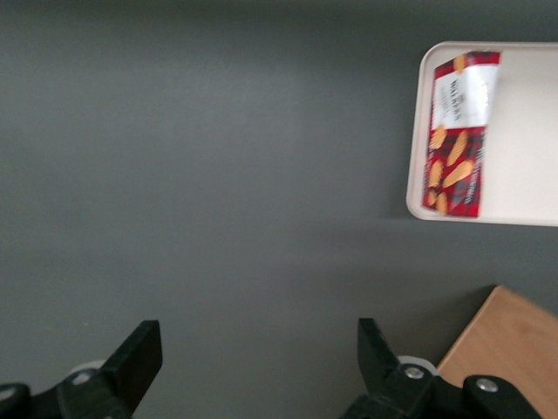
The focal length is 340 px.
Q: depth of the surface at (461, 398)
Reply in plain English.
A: The surface at (461, 398) is at a depth of 0.097 meters.
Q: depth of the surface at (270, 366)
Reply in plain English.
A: The surface at (270, 366) is at a depth of 0.623 meters.
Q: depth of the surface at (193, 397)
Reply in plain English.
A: The surface at (193, 397) is at a depth of 0.649 meters.
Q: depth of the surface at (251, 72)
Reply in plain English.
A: The surface at (251, 72) is at a depth of 0.535 meters.
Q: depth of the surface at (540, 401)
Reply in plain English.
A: The surface at (540, 401) is at a depth of 0.409 meters.
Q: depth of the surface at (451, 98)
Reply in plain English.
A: The surface at (451, 98) is at a depth of 0.463 meters.
